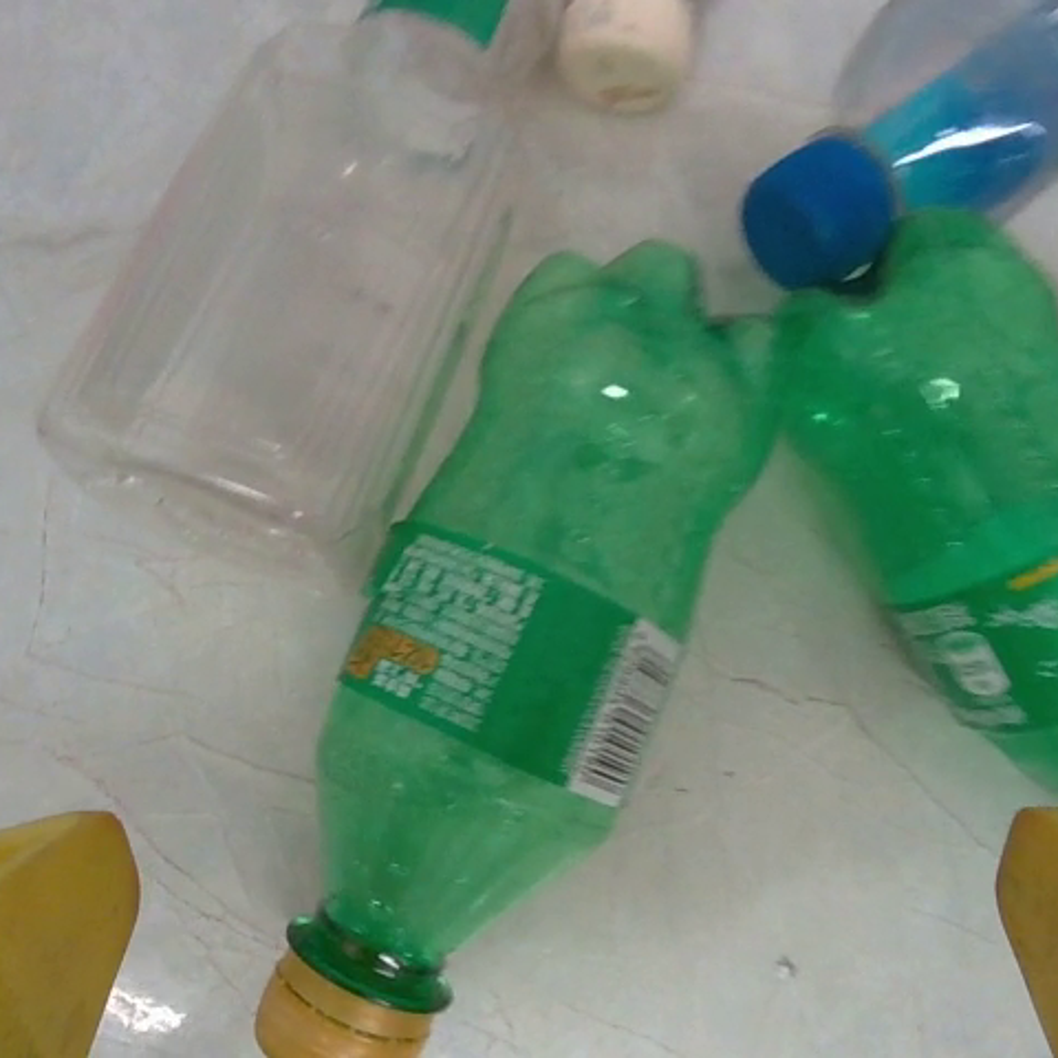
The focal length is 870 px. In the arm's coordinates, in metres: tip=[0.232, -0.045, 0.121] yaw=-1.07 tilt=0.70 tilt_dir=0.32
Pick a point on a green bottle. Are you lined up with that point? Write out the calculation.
Green bottle: at (527, 664)
Going straight down, the gripper lands at: (518, 818)
Error right in the picture ≈ 0.002 m
Error up in the picture ≈ 0.024 m
Picture right, in the arm's axes = (cos(yaw), sin(yaw)) = (cos(-1.07), sin(-1.07)) = (0.480, -0.877)
Picture up, in the arm's axes = (-sin(yaw), cos(yaw)) = (0.877, 0.480)
Move = error right · picture right + error up · picture up = 0.002 · (0.480, -0.877) + 0.024 · (0.877, 0.480) = (0.022, 0.010) m
Goal = tip + move = (0.232, -0.045) + (0.022, 0.010) = (0.254, -0.035) m
Length of the move = √(0.022² + 0.010²) = 0.024 m
Lined up (within 0.02 m)? 0.024 ≥ 0.02, so no
